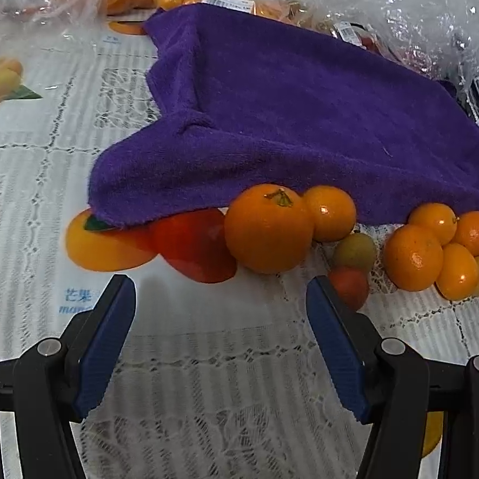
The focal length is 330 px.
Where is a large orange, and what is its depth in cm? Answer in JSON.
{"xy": [267, 224], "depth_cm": 14.3}
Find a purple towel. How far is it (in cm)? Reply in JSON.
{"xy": [258, 99], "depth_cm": 25.2}
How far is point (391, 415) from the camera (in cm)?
4.7
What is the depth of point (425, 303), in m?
0.171
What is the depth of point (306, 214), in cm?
15.1
